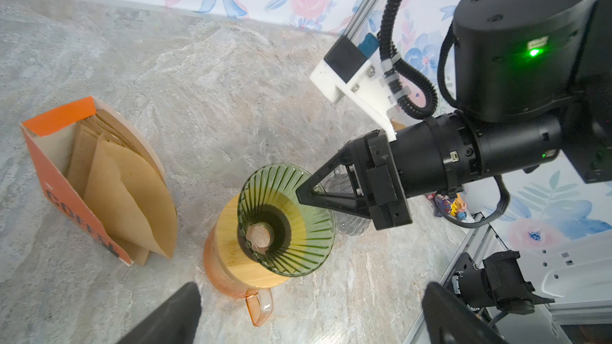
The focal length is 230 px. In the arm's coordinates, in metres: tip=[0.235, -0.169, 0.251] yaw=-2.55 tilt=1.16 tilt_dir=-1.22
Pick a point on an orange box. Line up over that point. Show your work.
Orange box: at (49, 129)
Where the gripper would land: (212, 327)
Gap right in the image ≈ -0.173 m
Gap up in the image ≈ 0.120 m
Image right, in the arm's axes = (cos(yaw), sin(yaw)) = (cos(-2.55), sin(-2.55)) = (-0.830, -0.558)
Image up, in the arm's axes = (-sin(yaw), cos(yaw)) = (0.558, -0.830)
Move = gap right × image right + gap up × image up = -0.173 × (-0.830, -0.558) + 0.120 × (0.558, -0.830) = (0.211, -0.003) m
New position = tip + move = (0.235, -0.169) + (0.211, -0.003) = (0.446, -0.172) m
Distance to move = √(0.211² + (-0.003)²) = 0.211 m
Lined up before the move (within 0.02 m)? 0.211 ≥ 0.02, so no
